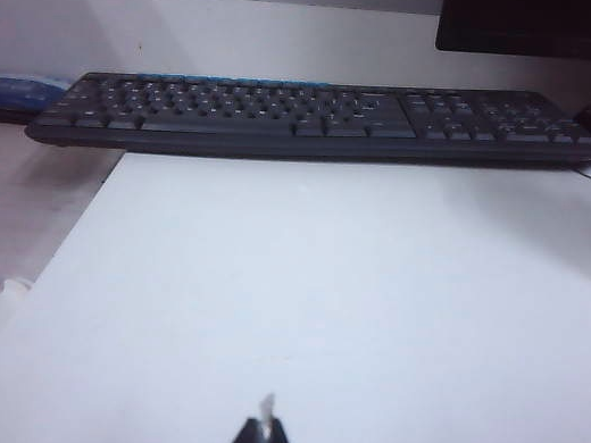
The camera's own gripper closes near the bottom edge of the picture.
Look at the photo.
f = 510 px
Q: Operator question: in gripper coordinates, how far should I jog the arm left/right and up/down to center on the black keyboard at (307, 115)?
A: Left: 0.001 m, down: 0.041 m
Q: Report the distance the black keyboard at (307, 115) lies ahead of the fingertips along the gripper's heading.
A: About 0.343 m
